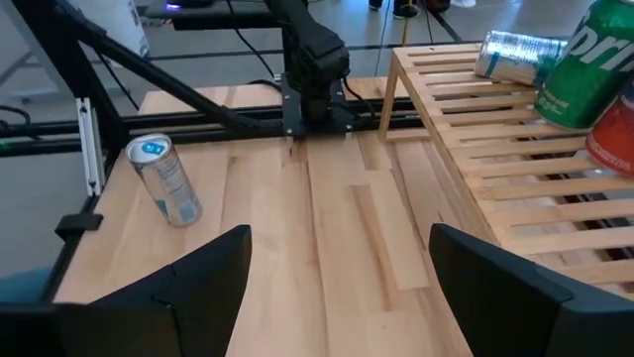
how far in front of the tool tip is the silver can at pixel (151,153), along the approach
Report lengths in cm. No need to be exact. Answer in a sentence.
Counting only the direction the gripper points, the silver can at pixel (151,153) is ahead of the jaw tips by 26 centimeters.
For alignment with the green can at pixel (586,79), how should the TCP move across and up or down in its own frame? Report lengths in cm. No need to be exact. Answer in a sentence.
The gripper should go 24 centimeters to the right and 4 centimeters up.
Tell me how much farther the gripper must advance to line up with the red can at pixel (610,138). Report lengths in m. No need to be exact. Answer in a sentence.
Depth-wise, along the approach, the red can at pixel (610,138) lies in front of the fingers by 0.18 meters.
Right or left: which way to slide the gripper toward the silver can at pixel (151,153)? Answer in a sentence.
From the hand's current position, the silver can at pixel (151,153) is to the left.
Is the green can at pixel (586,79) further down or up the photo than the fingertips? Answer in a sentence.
In the photo, the green can at pixel (586,79) appears further up.
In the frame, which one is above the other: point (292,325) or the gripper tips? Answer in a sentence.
The gripper tips appear above point (292,325) in the frame.
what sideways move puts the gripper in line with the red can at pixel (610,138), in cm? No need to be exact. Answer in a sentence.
The left/right displacement of the red can at pixel (610,138) relative to the tool tip is 25 centimeters to the right.
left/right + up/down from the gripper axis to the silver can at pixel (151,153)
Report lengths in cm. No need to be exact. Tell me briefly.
Move 20 centimeters to the left and 5 centimeters down.
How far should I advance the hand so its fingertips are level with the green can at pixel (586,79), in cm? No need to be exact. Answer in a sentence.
The approach-axis offset between the TCP and the green can at pixel (586,79) is 21 centimeters.
